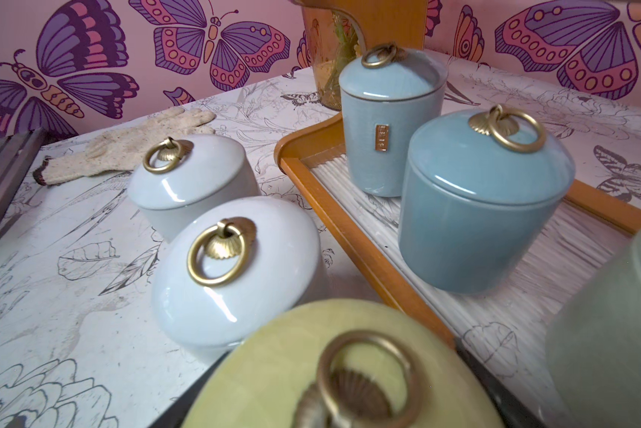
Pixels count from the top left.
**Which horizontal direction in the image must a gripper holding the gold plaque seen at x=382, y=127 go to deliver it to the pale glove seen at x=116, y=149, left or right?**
left

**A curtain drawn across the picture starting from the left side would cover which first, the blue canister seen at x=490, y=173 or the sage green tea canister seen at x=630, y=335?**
the blue canister

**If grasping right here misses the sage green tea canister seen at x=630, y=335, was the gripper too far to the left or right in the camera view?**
left

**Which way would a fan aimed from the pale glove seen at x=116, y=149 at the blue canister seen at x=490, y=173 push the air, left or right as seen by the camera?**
right

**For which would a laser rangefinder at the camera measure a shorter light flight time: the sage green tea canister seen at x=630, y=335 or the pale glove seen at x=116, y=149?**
the sage green tea canister

